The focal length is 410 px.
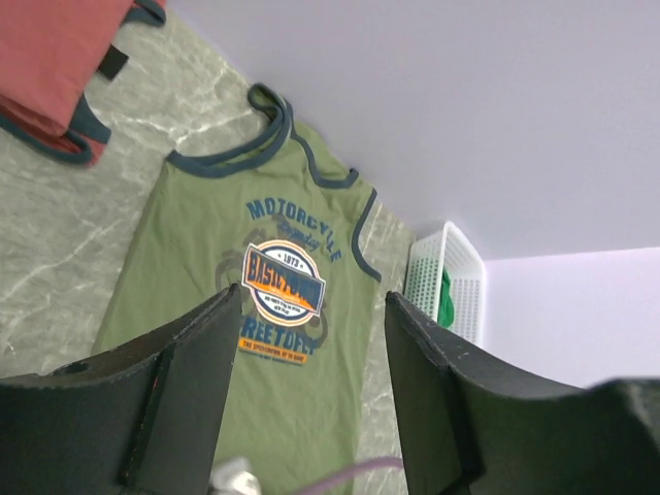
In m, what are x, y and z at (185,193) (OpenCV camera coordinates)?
(-0.180, -0.071, 0.507)

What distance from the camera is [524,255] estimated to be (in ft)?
3.259

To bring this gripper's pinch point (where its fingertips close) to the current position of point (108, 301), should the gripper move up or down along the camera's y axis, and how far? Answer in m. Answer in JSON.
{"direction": "down", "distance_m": 0.037}

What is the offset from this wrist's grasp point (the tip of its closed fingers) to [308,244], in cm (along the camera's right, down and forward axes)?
(-2.7, -2.6, 53.1)

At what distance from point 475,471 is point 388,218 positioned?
0.843m

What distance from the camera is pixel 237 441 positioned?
0.533 meters

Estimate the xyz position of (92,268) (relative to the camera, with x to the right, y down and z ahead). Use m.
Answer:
(-0.245, 0.019, 0.415)

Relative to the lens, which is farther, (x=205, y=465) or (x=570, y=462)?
(x=205, y=465)

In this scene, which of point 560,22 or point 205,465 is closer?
point 205,465

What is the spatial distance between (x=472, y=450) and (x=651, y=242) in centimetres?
100.4

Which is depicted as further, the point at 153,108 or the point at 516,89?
the point at 516,89

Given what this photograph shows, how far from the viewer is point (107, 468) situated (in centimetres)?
6.6

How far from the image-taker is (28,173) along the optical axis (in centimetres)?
38.0

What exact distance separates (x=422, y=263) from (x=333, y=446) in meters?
0.422

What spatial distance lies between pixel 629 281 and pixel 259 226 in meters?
0.785

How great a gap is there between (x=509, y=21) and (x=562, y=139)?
0.761 feet

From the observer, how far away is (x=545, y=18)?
44.5cm

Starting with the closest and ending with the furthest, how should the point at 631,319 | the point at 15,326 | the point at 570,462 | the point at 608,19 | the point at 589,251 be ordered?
the point at 570,462 → the point at 15,326 → the point at 608,19 → the point at 631,319 → the point at 589,251

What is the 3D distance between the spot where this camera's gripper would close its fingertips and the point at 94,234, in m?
0.363

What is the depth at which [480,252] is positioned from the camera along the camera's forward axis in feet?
3.358

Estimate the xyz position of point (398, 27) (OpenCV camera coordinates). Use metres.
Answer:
(0.086, -0.273, 0.491)

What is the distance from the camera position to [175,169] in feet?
1.635

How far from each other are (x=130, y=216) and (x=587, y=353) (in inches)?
35.37

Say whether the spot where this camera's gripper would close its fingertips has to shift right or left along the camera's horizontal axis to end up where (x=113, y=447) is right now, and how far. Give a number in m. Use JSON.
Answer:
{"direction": "left", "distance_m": 0.028}

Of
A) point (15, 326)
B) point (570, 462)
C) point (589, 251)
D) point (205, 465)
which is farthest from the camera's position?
point (589, 251)

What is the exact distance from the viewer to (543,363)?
2.903ft

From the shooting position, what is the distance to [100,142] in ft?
1.365
